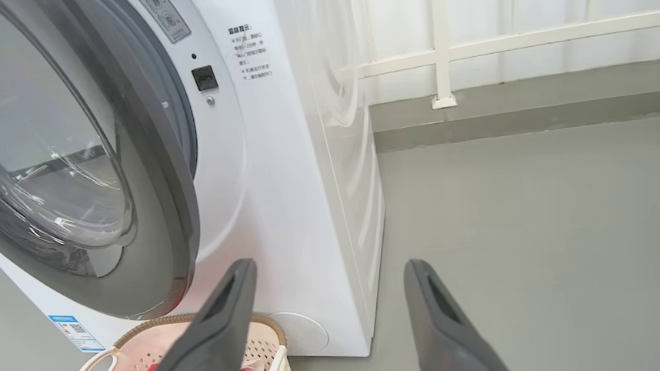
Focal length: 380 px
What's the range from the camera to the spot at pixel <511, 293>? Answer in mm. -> About 631 millimeters from the camera.
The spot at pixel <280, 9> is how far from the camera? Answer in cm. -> 34.4 centimeters from the camera.
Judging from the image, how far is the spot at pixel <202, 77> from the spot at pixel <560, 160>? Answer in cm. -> About 88.6 centimeters.
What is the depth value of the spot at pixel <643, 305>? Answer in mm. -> 554 millimeters, roughly.
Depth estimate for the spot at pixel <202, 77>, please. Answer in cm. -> It's 39.1 centimeters away.
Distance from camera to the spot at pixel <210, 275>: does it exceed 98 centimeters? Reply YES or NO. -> NO
